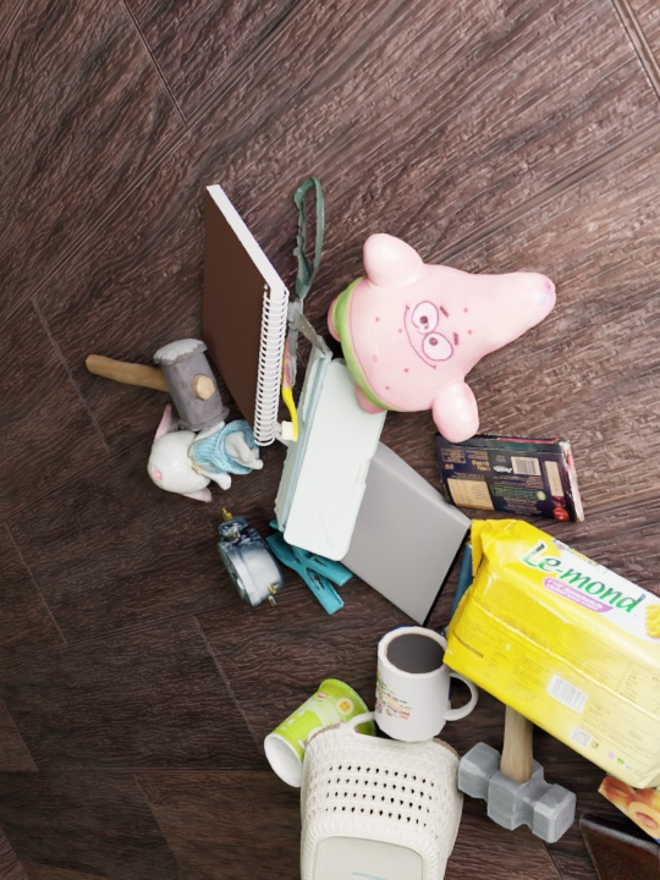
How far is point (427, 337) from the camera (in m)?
0.897
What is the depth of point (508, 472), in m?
0.990
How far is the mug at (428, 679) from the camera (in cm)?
114.4
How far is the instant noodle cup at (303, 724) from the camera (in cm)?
134.1
